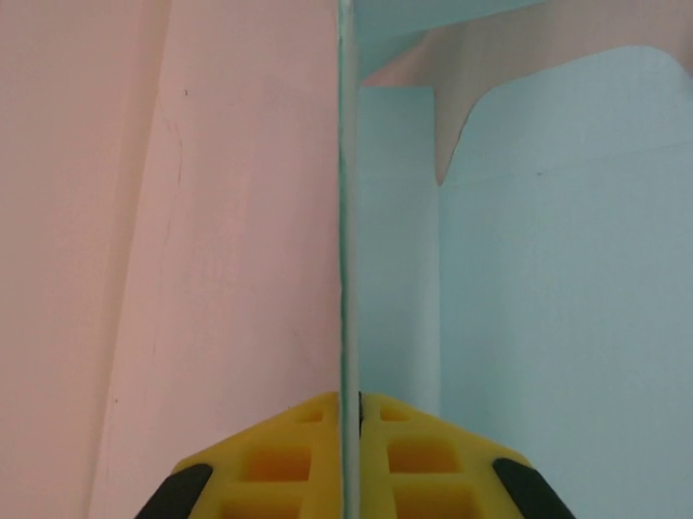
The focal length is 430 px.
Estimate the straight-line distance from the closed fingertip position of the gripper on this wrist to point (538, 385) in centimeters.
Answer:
9.2

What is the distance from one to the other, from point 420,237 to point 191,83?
10.10 inches

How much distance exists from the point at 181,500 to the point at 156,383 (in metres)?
0.308

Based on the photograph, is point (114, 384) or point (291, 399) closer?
point (291, 399)

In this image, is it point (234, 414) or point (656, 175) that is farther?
point (234, 414)

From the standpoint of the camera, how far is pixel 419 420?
0.077 metres

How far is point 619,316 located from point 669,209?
3.8 centimetres

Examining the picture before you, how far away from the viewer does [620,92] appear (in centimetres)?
14.7

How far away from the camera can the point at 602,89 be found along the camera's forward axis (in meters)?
0.151

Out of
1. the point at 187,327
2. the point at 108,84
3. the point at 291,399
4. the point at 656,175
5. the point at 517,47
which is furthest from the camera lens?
the point at 108,84

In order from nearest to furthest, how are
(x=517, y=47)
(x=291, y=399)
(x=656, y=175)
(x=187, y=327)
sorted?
1. (x=656, y=175)
2. (x=517, y=47)
3. (x=291, y=399)
4. (x=187, y=327)

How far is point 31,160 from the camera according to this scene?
0.331 meters

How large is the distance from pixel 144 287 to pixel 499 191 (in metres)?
0.301

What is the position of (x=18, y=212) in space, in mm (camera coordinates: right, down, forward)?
(-255, -36, 328)

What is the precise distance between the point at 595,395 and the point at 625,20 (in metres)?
0.131

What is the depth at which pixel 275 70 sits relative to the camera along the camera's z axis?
27.4 cm

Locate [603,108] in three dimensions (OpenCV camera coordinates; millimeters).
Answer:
(91, -54, 150)

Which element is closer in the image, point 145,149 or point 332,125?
point 332,125

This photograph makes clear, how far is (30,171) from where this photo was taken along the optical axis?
0.331 meters

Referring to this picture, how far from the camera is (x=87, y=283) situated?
367 mm

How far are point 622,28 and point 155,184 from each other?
1.110 ft

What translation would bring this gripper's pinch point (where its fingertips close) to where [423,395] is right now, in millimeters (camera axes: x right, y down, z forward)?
(31, 24, 89)

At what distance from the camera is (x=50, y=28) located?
333 mm

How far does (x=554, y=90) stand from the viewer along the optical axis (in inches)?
6.36

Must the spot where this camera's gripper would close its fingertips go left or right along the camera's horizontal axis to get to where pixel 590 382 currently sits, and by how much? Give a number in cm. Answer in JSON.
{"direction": "right", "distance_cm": 8.1}

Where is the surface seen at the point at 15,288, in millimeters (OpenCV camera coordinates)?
(-260, 23, 330)

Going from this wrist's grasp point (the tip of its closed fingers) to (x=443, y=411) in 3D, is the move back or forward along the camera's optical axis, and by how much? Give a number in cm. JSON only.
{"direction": "forward", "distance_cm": 8.3}
